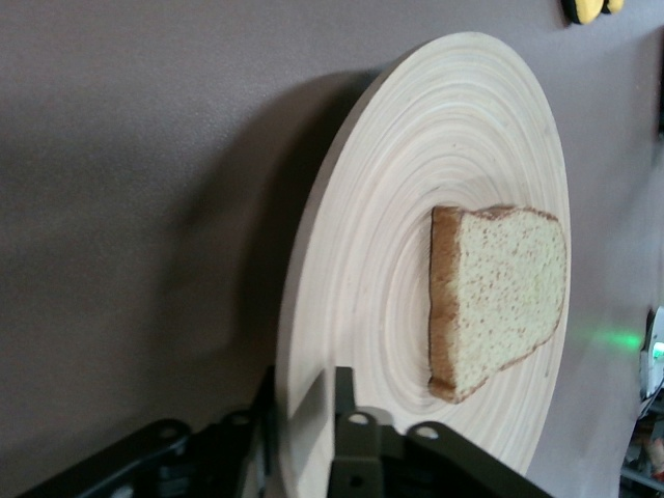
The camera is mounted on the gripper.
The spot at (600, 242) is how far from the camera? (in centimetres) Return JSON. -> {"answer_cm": 57.7}
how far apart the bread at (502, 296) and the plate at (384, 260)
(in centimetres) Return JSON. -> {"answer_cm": 10.7}
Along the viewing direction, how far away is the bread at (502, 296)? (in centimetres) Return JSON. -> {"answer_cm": 26.1}
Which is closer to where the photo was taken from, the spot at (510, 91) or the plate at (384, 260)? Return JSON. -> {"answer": "plate at (384, 260)"}
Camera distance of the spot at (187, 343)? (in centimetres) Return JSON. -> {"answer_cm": 15.1}
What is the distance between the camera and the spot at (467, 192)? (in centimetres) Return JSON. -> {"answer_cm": 24.8}
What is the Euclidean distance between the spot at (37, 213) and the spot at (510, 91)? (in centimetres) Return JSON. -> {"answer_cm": 24.5}
